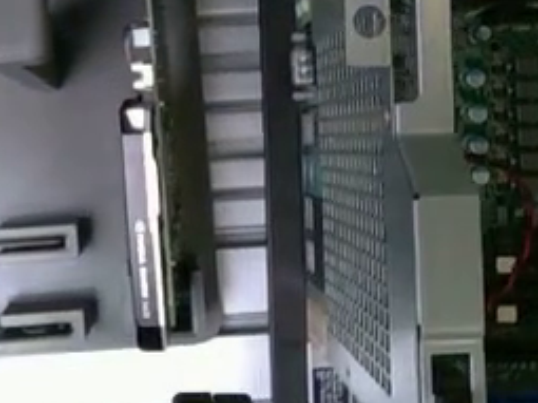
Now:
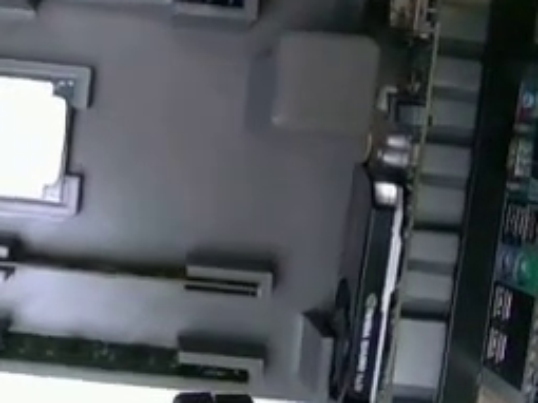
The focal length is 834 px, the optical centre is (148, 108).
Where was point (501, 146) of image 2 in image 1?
[285, 61]
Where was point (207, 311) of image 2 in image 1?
[27, 272]
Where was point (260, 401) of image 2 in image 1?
[102, 354]
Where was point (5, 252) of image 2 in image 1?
out of view
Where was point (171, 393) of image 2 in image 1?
[15, 361]
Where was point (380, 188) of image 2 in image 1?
[130, 115]
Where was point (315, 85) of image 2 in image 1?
out of view
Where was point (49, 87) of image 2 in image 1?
out of view
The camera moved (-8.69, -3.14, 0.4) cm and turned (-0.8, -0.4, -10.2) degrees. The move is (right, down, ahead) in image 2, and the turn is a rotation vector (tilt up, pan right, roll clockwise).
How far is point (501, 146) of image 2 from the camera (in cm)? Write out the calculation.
Same point in image 1: (285, 61)
Lens distortion: small
Corrected for the turn = (285, 61) rotated by (0.8, 0.4, 10.2) degrees = (298, 75)
Parallax in x = 298 - 501 = -203 px
Pixels from centre = 298 - 148 = 150 px
Depth = (focal length * move right - pixels from centre * move ahead) / parallax = (834 * (-8.69) - 150 * 0.4) / (-203) = (-7247.46 - 60) / (-203) = -7307.46 / (-203) = 36.0 cm
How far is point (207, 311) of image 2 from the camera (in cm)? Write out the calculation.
Same point in image 1: (27, 272)
Lens distortion: small
Corrected for the turn = (27, 272) rotated by (0.8, 0.4, 10.2) degrees = (7, 236)
Parallax in x = 7 - 207 = -200 px
Pixels from centre = 7 - 148 = -141 px
Depth = (focal length * move right - pixels from centre * move ahead) / parallax = (834 * (-8.69) - (-141) * 0.4) / (-200) = (-7247.46 - (-56.4)) / (-200) = -7191.06 / (-200) = 36.0 cm
